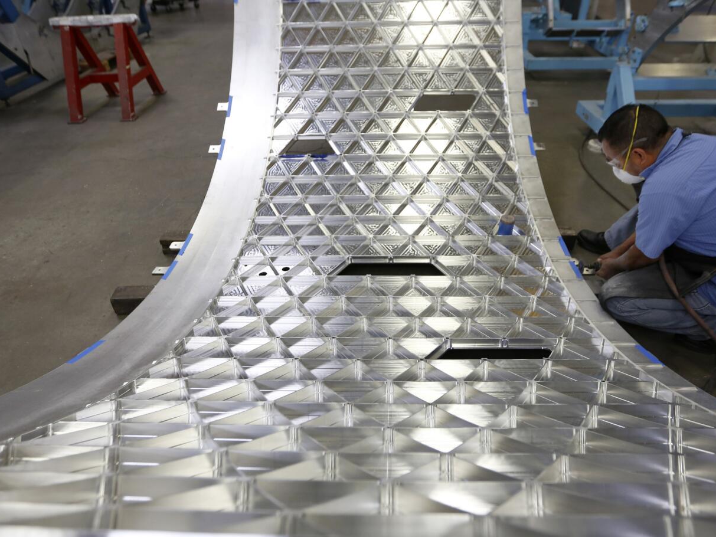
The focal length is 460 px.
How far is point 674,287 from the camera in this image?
2.16m

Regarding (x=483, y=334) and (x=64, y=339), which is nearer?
(x=483, y=334)

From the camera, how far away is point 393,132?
2.81 metres

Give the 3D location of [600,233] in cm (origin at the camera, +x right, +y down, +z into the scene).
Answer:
(161, -23, 296)

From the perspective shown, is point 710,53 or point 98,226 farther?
point 710,53

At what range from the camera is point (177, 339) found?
1.91 metres

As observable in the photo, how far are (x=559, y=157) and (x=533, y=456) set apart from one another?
3666mm

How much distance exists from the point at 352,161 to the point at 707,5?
613cm

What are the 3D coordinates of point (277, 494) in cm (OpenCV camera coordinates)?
(-13, 37, 76)

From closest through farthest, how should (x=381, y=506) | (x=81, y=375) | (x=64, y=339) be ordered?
(x=381, y=506), (x=81, y=375), (x=64, y=339)

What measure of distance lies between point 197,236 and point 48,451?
1555mm

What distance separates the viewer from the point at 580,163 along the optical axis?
3.94m

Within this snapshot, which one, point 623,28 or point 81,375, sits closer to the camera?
point 81,375

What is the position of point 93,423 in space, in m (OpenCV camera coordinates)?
(-0.71, 0.42, 1.29)

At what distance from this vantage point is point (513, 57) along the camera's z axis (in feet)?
9.54

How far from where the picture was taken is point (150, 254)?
3162mm

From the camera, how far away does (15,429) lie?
1.50 metres

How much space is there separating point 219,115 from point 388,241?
336cm

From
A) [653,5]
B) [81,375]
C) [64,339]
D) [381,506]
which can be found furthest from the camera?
[653,5]

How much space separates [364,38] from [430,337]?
2185 millimetres

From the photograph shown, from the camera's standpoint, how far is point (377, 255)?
231 centimetres

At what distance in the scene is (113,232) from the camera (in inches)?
133

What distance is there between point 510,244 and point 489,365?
0.89 m
